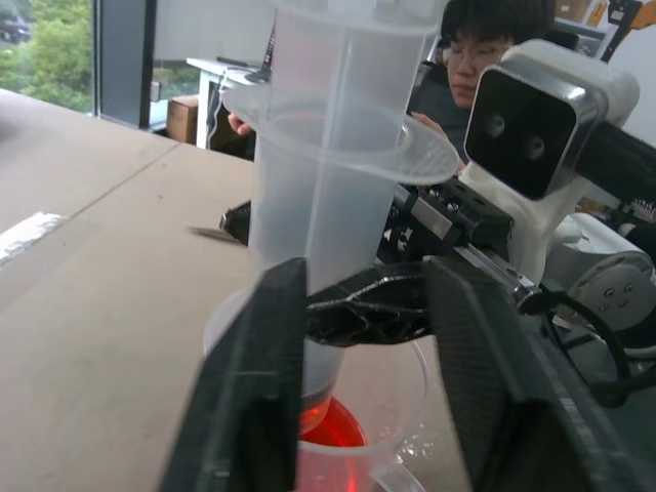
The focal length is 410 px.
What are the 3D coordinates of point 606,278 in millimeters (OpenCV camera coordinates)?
(147, 16, 207)

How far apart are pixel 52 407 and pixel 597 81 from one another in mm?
274

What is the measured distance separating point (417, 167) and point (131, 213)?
33.8 cm

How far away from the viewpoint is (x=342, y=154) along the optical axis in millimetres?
95

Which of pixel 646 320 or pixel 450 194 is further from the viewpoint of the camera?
pixel 646 320

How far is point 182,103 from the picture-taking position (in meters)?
1.17

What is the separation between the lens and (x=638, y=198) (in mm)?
125

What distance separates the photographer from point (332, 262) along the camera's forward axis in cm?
11.4

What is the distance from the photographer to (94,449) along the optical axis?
7.58 inches

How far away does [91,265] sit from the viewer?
0.30m

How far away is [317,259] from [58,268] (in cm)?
26.0

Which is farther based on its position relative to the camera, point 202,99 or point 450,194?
point 202,99

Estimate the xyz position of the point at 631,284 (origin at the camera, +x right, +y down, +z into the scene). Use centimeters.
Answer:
(16.5, 2.0, 21.3)

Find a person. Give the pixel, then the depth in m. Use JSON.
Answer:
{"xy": [491, 30], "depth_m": 0.825}

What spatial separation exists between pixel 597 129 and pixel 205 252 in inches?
11.74

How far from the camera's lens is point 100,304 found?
0.27 meters

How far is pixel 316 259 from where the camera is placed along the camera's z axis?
4.43 inches

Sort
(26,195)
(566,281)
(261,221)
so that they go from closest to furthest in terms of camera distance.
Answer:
1. (261,221)
2. (566,281)
3. (26,195)
